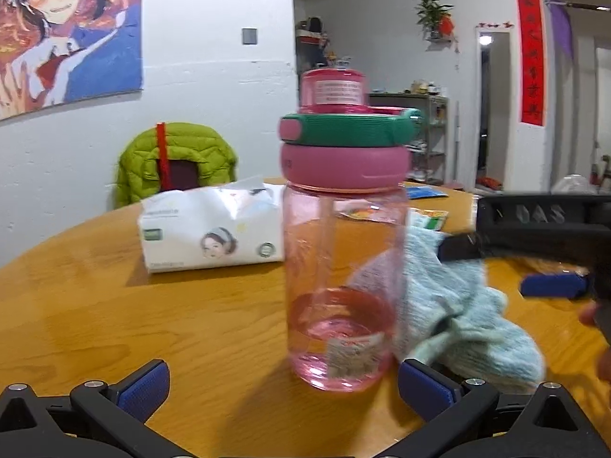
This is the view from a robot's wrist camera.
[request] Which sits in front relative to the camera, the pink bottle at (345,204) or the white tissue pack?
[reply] the pink bottle
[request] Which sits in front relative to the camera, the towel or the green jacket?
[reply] the towel
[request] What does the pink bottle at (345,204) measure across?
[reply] around 6.4 centimeters
